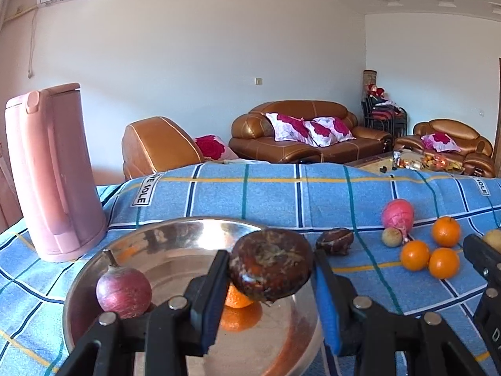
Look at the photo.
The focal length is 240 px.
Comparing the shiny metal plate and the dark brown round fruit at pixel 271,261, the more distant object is the shiny metal plate.
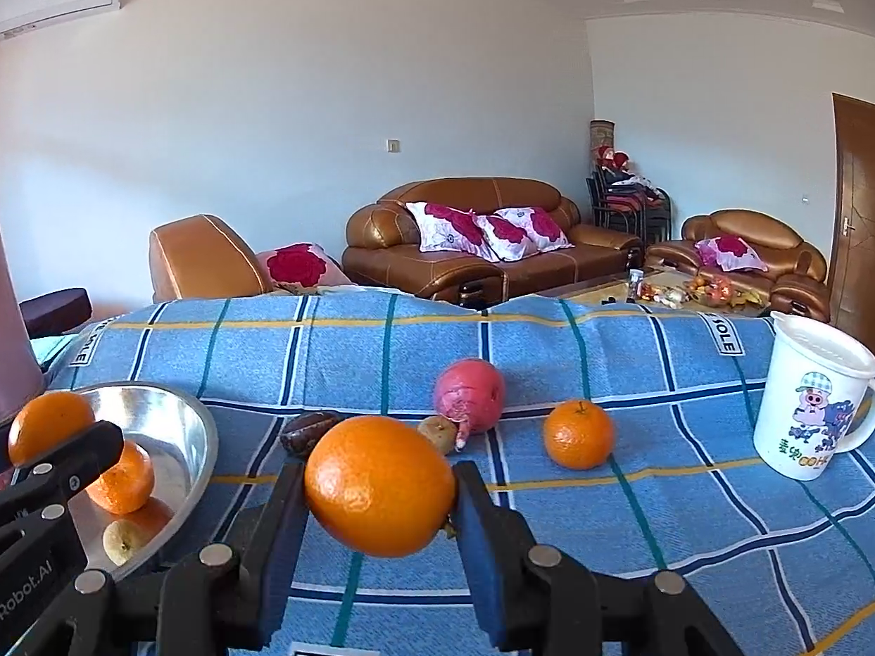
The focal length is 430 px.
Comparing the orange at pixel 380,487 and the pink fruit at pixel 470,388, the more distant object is the pink fruit.
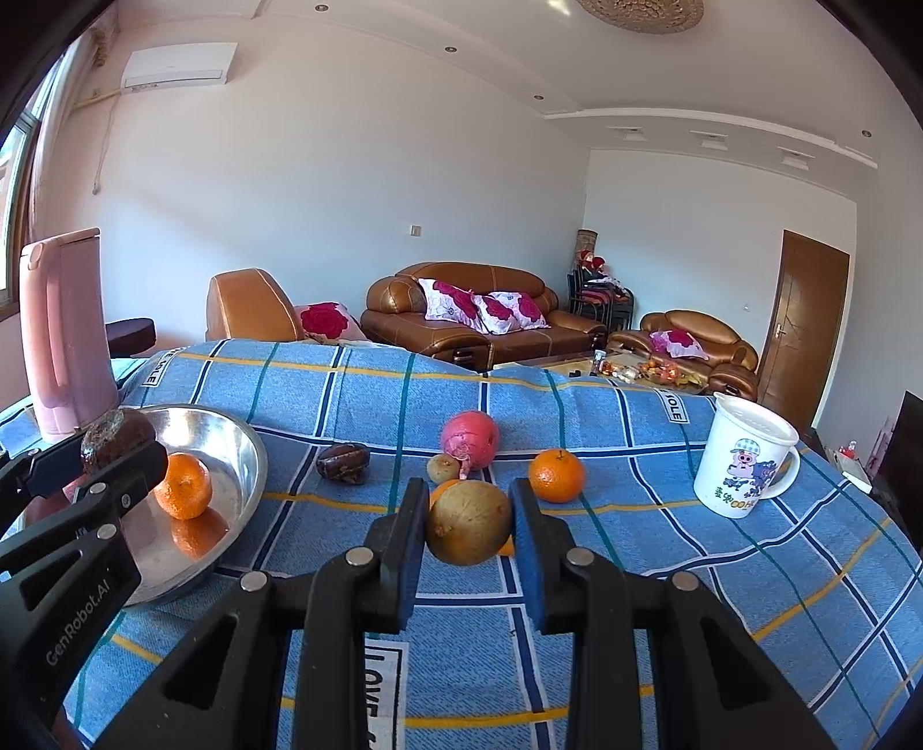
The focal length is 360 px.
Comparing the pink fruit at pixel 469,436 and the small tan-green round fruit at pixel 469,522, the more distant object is the pink fruit.
